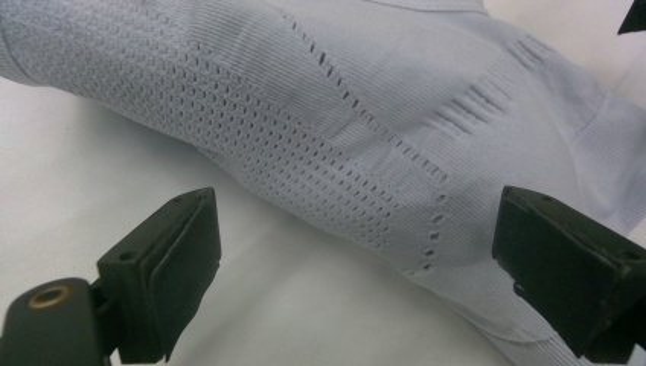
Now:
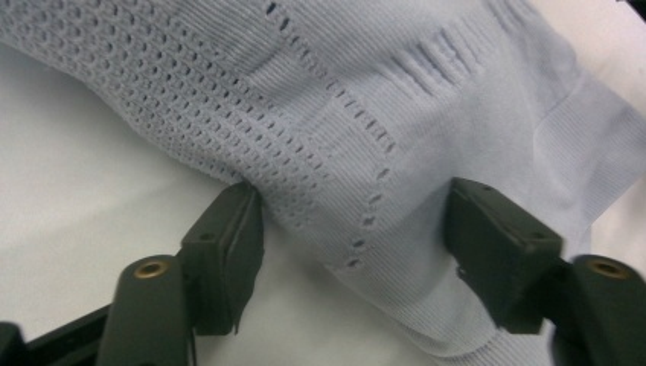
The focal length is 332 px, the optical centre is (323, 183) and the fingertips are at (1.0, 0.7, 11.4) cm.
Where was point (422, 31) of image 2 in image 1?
[455, 90]
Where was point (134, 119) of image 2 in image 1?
[246, 176]
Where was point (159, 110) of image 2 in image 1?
[267, 168]
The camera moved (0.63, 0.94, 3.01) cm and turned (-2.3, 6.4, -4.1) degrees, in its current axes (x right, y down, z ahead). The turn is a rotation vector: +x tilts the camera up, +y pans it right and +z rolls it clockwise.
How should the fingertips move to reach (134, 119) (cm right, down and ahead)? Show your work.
In image 1: (246, 176)
Lens distortion: small
Corrected for the turn = (246, 176) rotated by (2.3, -6.4, 4.1) degrees = (207, 155)
Parallax in x = 207 - 134 = 73 px
Pixels from centre = 207 - 323 = -116 px
Depth = (focal length * move right - pixels from centre * move ahead) / parallax = (332 * 0.63 - (-116) * 3.01) / 73 = (209.16 - (-349.16)) / 73 = 558.32 / 73 = 7.6 cm
Right of the camera = (x - centre x) * depth / focal length = (134 - 323) * 7.6 / 332 = -4.3 cm
Down from the camera = (y - centre y) * depth / focal length = (119 - 183) * 7.6 / 332 = -1.5 cm
From the fingertips = (right, down, depth) - fingertips = (-4.3, -1.5, 7.6) - (1.0, 0.7, 11.4) = (-5.3, -2.2, -3.8) cm
Between the fingers? no
